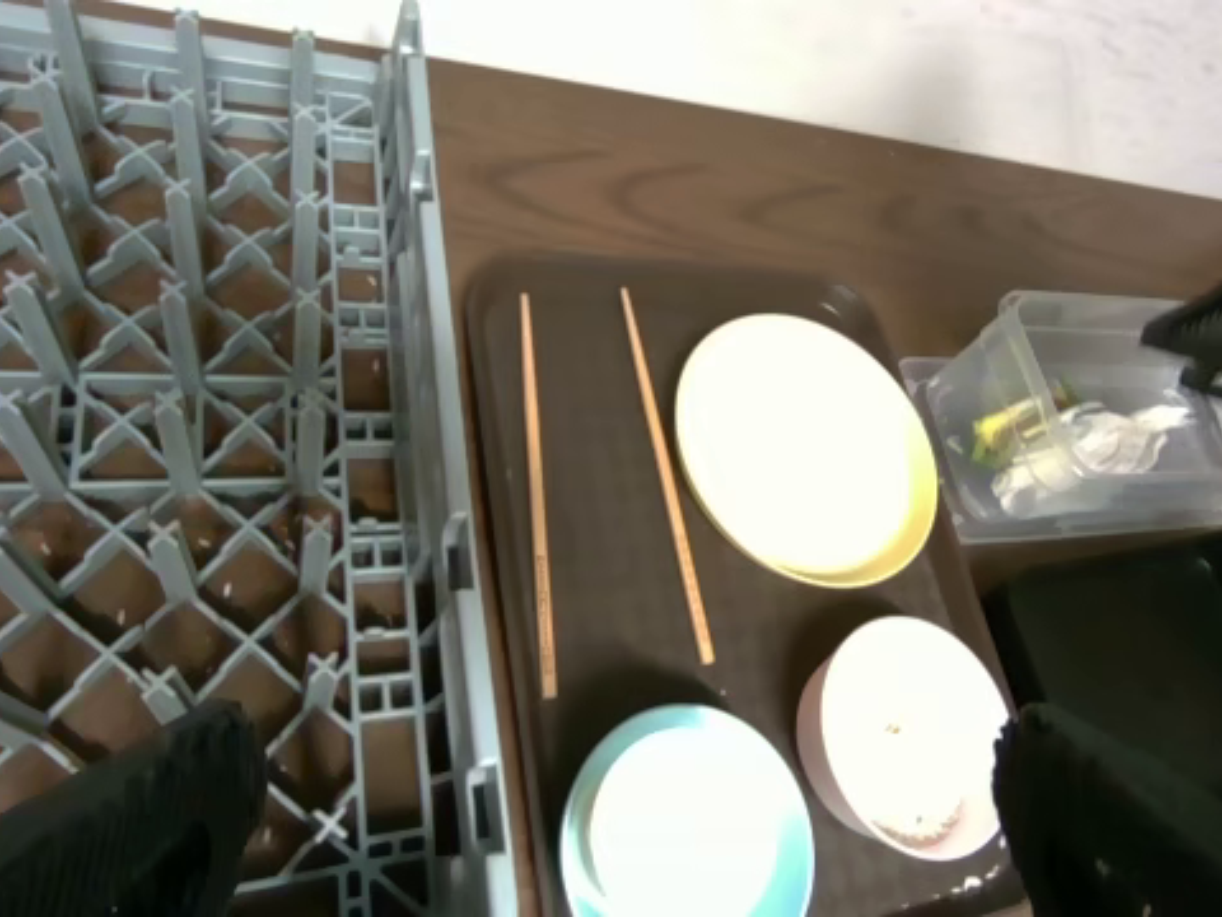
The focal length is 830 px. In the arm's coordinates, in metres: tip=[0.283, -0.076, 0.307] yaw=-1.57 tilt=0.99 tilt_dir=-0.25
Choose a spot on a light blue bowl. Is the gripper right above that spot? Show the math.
Light blue bowl: pixel (793, 813)
Spot straight below the gripper: (358, 852)
Offset right in the picture ≈ 0.191 m
Offset up in the picture ≈ 0.020 m
Picture right, in the arm's axes = (cos(yaw), sin(yaw)) = (cos(-1.57), sin(-1.57)) = (0.001, -1.000)
Picture up, in the arm's axes = (-sin(yaw), cos(yaw)) = (1.000, 0.001)
Move = offset right × picture right + offset up × picture up = 0.191 × (0.001, -1.000) + 0.020 × (1.000, 0.001) = (0.020, -0.191) m
Target = tip + move = (0.283, -0.076) + (0.020, -0.191) = (0.303, -0.267) m
Distance to move = √(0.020² + (-0.191)²) = 0.192 m
Lined up (within 0.02 m)? 0.192 ≥ 0.02, so no
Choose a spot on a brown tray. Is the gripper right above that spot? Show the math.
Brown tray: pixel (780, 622)
Spot straight below the gripper: (358, 852)
Offset right in the picture ≈ 0.216 m
Offset up in the picture ≈ 0.126 m
Picture right, in the arm's axes = (cos(yaw), sin(yaw)) = (cos(-1.57), sin(-1.57)) = (0.001, -1.000)
Picture up, in the arm's axes = (-sin(yaw), cos(yaw)) = (1.000, 0.001)
Move = offset right × picture right + offset up × picture up = 0.216 × (0.001, -1.000) + 0.126 × (1.000, 0.001) = (0.126, -0.216) m
Target = tip + move = (0.283, -0.076) + (0.126, -0.216) = (0.409, -0.292) m
Distance to move = √(0.126² + (-0.216)²) = 0.250 m
Lined up (within 0.02 m)? 0.250 ≥ 0.02, so no
